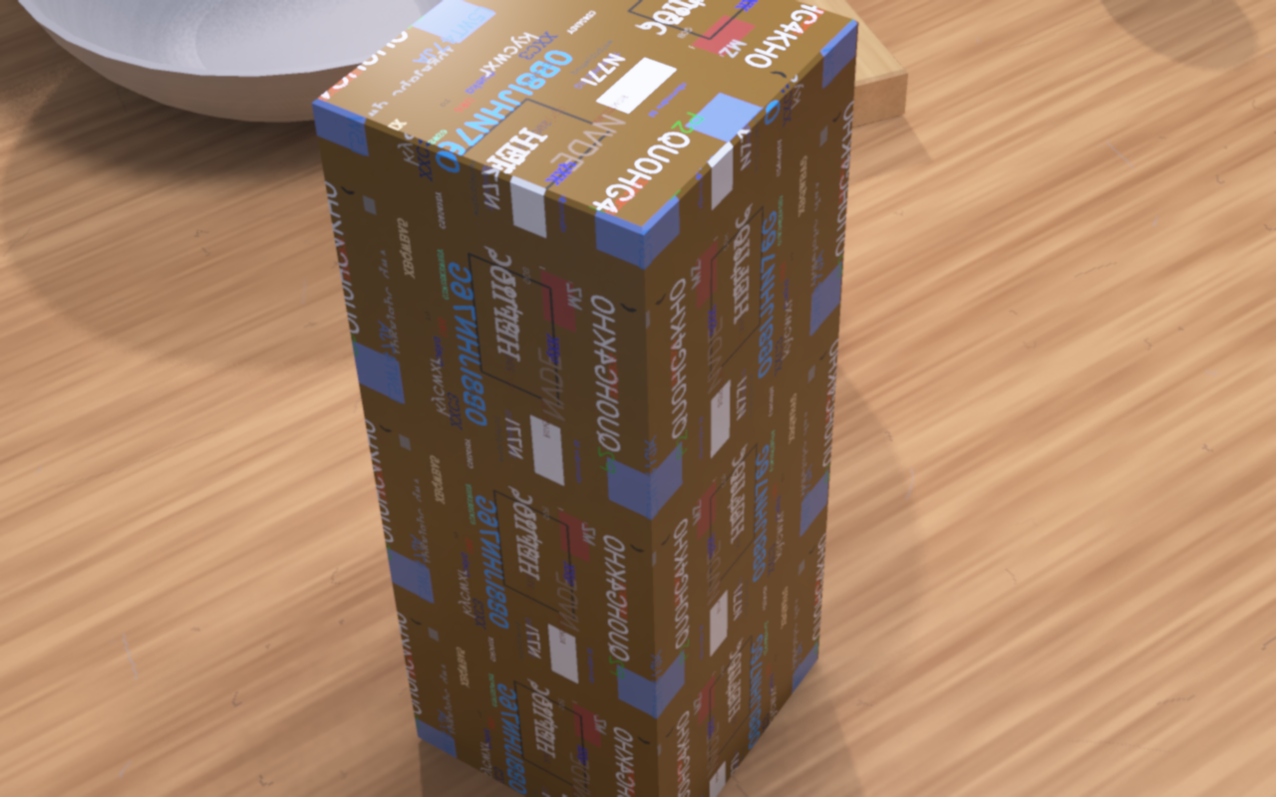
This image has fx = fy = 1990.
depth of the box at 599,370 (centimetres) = 34
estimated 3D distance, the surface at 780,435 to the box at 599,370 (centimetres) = 7
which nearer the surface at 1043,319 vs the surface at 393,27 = surface at 1043,319
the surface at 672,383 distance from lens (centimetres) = 35
